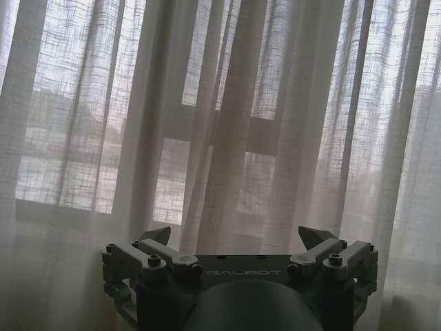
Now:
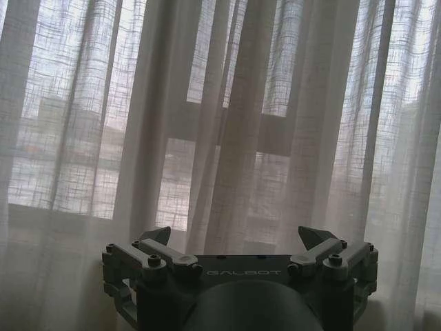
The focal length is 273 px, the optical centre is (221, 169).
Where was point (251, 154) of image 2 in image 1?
[240, 154]
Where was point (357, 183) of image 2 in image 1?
[335, 181]
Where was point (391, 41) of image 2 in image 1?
[368, 53]
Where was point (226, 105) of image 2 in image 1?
[218, 110]
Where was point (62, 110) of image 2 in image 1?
[67, 113]
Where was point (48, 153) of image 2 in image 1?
[54, 152]
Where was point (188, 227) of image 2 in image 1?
[183, 221]
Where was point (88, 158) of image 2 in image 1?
[92, 157]
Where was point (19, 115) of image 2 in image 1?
[28, 117]
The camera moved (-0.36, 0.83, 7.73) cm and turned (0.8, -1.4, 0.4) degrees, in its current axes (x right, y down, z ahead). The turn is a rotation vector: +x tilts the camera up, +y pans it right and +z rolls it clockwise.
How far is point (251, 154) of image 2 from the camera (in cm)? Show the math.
Same point in image 1: (240, 154)
Lens distortion: small
Without the rotation = (240, 154) rotated by (-0.8, 1.4, -0.4) degrees = (247, 158)
Disparity in x = 247 - 251 = -4 px, too small to triangulate
Depth by eye ≈ 74.7 cm
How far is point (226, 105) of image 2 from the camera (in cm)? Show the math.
Same point in image 1: (218, 110)
Lens distortion: small
Without the rotation = (218, 110) rotated by (-0.8, 1.4, -0.4) degrees = (224, 114)
Disparity in y = 114 - 105 = 9 px, too small to triangulate
Depth by eye ≈ 73.1 cm
